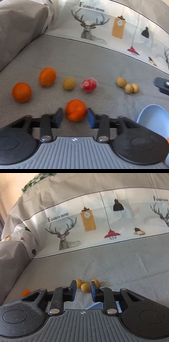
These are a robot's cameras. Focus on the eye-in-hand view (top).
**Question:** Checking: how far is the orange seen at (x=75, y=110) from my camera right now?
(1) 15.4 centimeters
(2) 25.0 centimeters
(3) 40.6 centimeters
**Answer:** 1

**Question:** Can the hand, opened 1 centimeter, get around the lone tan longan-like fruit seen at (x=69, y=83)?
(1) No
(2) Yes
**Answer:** 1

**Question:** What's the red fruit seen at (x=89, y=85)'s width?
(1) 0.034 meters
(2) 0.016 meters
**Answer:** 1

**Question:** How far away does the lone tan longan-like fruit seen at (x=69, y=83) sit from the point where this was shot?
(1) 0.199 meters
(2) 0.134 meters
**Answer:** 1

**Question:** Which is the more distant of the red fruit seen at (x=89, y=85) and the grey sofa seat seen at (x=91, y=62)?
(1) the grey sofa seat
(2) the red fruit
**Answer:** 1

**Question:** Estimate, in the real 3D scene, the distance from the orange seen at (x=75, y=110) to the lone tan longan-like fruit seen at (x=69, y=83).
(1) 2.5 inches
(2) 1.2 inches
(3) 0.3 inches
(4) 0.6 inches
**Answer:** 1

